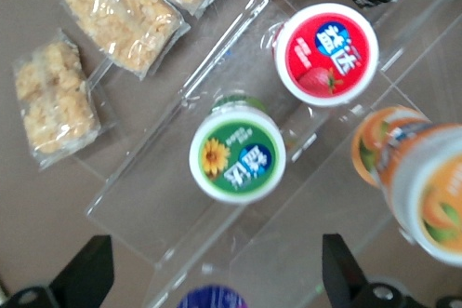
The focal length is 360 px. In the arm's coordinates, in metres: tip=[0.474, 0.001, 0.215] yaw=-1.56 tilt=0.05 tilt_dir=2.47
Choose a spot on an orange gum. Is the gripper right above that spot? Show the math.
Orange gum: pixel (448, 189)
Where the gripper would land: (229, 192)
Error right in the picture ≈ 0.092 m
Error up in the picture ≈ 0.024 m
Picture right, in the arm's axes = (cos(yaw), sin(yaw)) = (cos(-1.56), sin(-1.56)) = (0.011, -1.000)
Picture up, in the arm's axes = (-sin(yaw), cos(yaw)) = (1.000, 0.011)
Move = error right × picture right + error up × picture up = 0.092 × (0.011, -1.000) + 0.024 × (1.000, 0.011) = (0.025, -0.092) m
New position = tip + move = (0.474, 0.001) + (0.025, -0.092) = (0.499, -0.091) m
Length of the move = √(0.025² + (-0.092)²) = 0.095 m
Lined up (within 0.02 m)? 0.095 ≥ 0.02, so no
